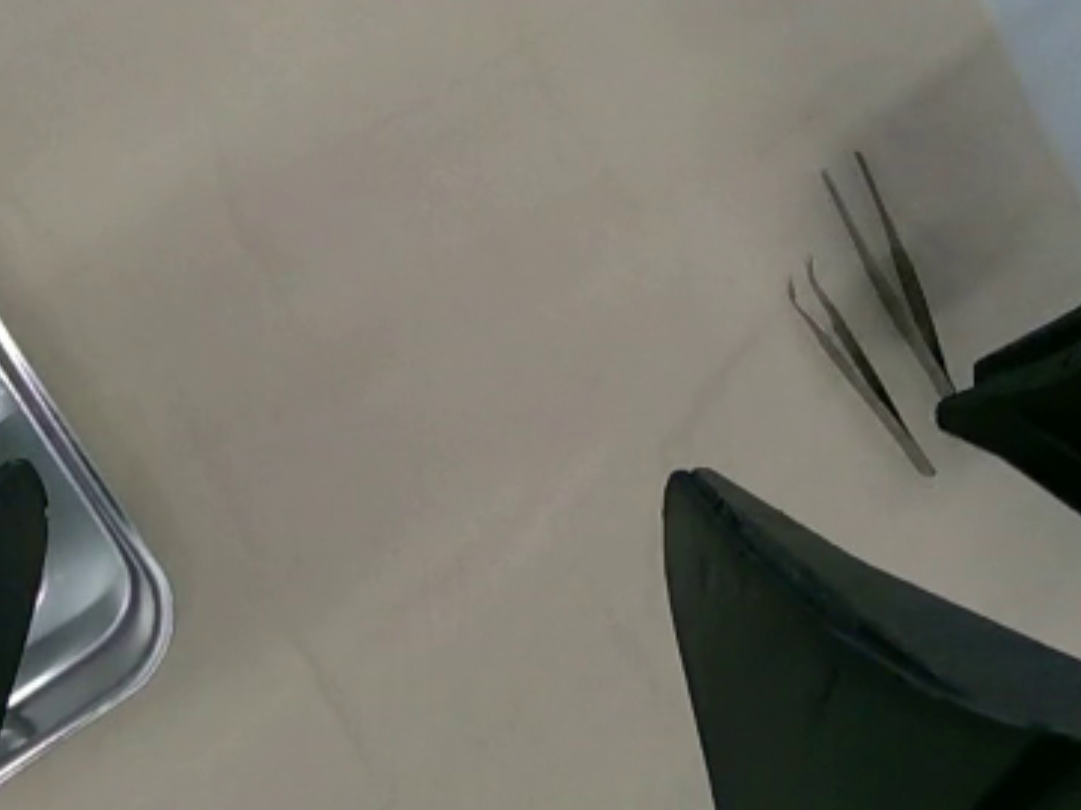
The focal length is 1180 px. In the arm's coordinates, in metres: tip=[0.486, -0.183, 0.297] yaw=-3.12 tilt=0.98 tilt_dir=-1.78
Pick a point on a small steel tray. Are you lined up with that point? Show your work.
Small steel tray: pixel (99, 626)
Going straight down, the gripper lands at: (142, 447)
Gap right in the image ≈ -0.014 m
Gap up in the image ≈ -0.060 m
Image right, in the arm's axes = (cos(yaw), sin(yaw)) = (cos(-3.12), sin(-3.12)) = (-1.000, -0.022)
Image up, in the arm's axes = (-sin(yaw), cos(yaw)) = (0.022, -1.000)
Move = gap right × image right + gap up × image up = -0.014 × (-1.000, -0.022) + (-0.060) × (0.022, -1.000) = (0.013, 0.060) m
New position = tip + move = (0.486, -0.183) + (0.013, 0.060) = (0.499, -0.123) m
Distance to move = √(0.013² + 0.060²) = 0.061 m
Lined up (within 0.02 m)? 0.061 ≥ 0.02, so no
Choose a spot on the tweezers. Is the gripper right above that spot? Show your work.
Tweezers: pixel (835, 340)
Going straight down, the gripper lands at: (142, 447)
Gap right in the image ≈ 0.291 m
Gap up in the image ≈ 0.045 m
Image right, in the arm's axes = (cos(yaw), sin(yaw)) = (cos(-3.12), sin(-3.12)) = (-1.000, -0.022)
Image up, in the arm's axes = (-sin(yaw), cos(yaw)) = (0.022, -1.000)
Move = gap right × image right + gap up × image up = 0.291 × (-1.000, -0.022) + 0.045 × (0.022, -1.000) = (-0.290, -0.051) m
New position = tip + move = (0.486, -0.183) + (-0.290, -0.051) = (0.196, -0.234) m
Distance to move = √((-0.290)² + (-0.051)²) = 0.294 m
Lined up (within 0.02 m)? 0.294 ≥ 0.02, so no
